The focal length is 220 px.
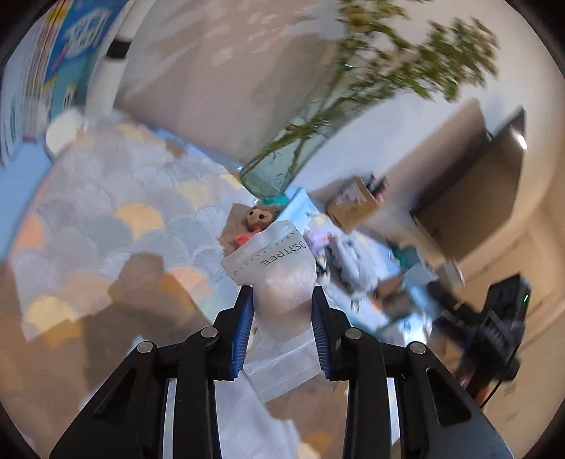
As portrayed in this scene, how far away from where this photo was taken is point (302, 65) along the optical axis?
0.893 ft

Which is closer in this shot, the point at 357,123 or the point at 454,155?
the point at 357,123

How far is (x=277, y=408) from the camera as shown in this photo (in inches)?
6.69

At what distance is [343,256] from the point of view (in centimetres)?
34.0

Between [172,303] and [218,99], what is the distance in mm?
311

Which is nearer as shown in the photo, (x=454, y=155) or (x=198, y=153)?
(x=198, y=153)

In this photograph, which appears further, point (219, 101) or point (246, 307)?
point (219, 101)

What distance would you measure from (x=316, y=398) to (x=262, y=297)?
186 mm

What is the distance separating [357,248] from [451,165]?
428mm

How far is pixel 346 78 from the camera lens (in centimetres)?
23.5

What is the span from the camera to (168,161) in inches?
10.50

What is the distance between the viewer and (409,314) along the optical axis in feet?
1.321

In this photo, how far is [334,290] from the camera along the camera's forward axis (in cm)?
35.3

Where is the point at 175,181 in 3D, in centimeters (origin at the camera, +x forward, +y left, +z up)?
(25.9, 14.0, 7.1)

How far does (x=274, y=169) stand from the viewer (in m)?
0.369

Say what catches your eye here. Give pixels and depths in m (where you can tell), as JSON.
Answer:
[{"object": "white plastic pouch", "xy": [273, 261]}, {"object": "small brown plush", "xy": [259, 216], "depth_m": 0.285}]

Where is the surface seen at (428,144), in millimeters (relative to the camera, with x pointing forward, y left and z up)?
(435, -385, 234)

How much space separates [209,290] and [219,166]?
22.5 centimetres
